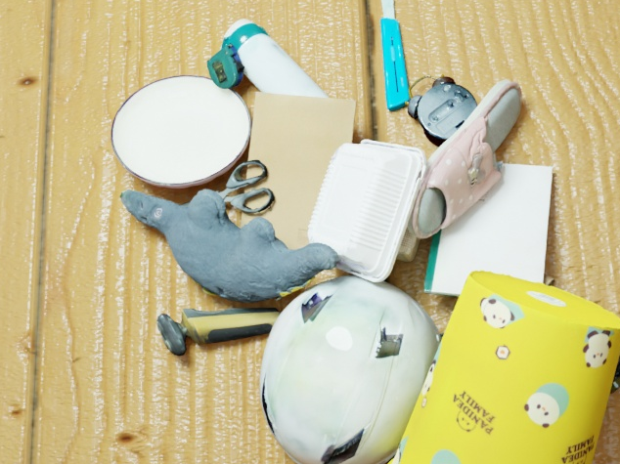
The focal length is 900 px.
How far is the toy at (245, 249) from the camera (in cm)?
117.7
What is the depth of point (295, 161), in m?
1.209
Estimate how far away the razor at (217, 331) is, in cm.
119.2
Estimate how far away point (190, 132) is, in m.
1.236
